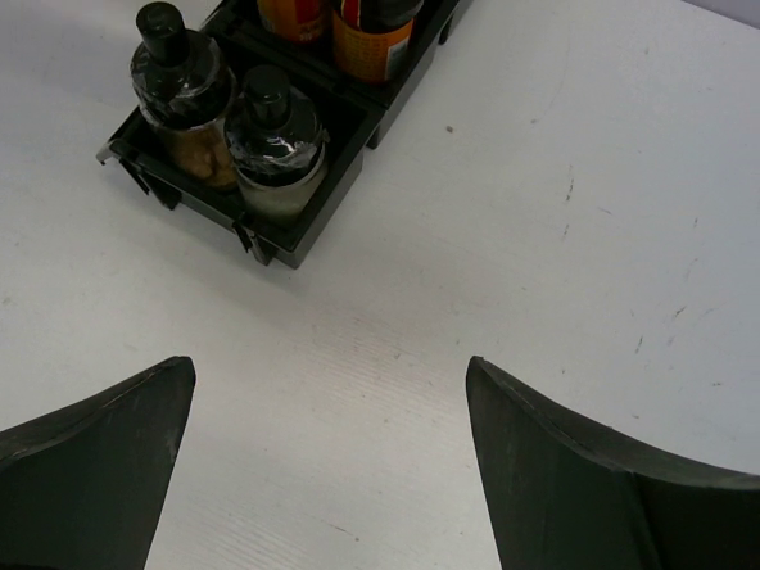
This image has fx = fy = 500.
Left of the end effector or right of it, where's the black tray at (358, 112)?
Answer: right
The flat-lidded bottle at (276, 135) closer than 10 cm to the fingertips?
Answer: no
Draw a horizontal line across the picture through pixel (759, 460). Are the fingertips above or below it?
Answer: above
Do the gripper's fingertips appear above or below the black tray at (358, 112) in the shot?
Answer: below
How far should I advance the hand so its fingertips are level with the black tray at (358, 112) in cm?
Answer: 24.0 cm
